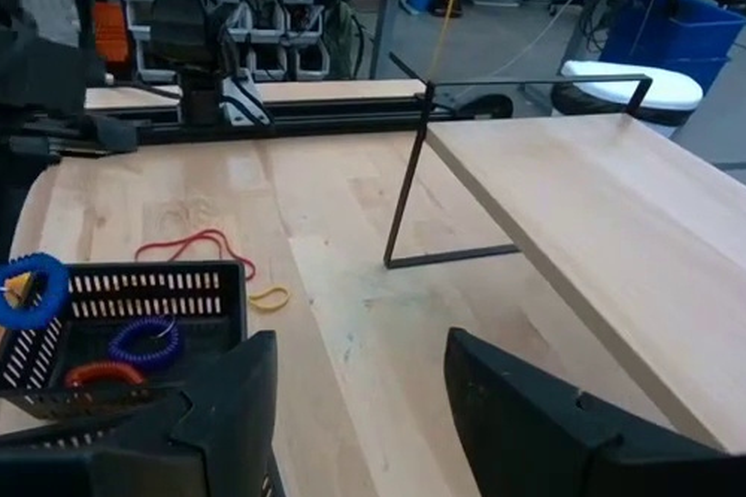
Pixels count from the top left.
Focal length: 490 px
Is the purple coil left or right of the gripper, and by how much in inches?
Answer: It's 5.3 in left.
How much more forward travel do the fingers need to be level with the purple coil in inches?
Answer: 9.5 in more.
